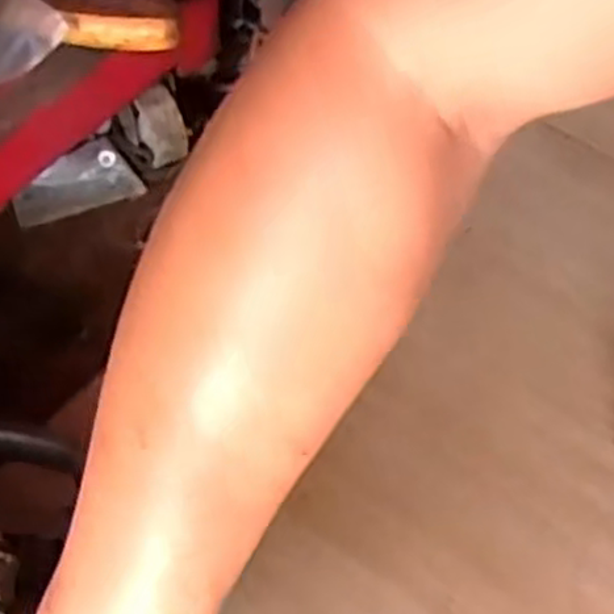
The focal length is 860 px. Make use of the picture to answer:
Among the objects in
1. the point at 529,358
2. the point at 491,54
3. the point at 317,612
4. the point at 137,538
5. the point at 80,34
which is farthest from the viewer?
the point at 529,358

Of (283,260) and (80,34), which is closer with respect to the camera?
(283,260)

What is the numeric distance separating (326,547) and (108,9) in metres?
0.347

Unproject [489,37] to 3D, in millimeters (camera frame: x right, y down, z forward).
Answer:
(48, -69, 240)

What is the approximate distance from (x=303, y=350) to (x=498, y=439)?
1.131ft

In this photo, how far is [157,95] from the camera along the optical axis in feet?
2.164

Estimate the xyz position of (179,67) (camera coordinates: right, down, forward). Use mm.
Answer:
(-89, -165, 648)

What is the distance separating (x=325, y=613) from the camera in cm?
48.5

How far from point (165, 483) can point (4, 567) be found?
160 millimetres

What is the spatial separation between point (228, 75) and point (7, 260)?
0.750ft

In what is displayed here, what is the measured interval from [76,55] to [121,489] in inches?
14.03

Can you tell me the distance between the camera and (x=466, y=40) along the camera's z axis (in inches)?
9.48

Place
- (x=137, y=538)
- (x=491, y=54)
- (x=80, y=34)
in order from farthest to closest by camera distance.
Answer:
(x=80, y=34)
(x=137, y=538)
(x=491, y=54)

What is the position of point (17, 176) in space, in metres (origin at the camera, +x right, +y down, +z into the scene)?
(-0.175, -0.076, 0.548)

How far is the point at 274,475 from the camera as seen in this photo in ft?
0.914

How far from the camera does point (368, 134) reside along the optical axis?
0.806 ft

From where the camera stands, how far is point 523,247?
64.7cm

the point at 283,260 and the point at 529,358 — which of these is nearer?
the point at 283,260

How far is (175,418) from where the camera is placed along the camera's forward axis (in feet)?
0.872

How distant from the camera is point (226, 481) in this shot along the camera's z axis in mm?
269

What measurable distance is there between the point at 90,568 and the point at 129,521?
23 mm

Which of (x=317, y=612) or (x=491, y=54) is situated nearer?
(x=491, y=54)

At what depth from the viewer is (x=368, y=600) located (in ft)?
1.617
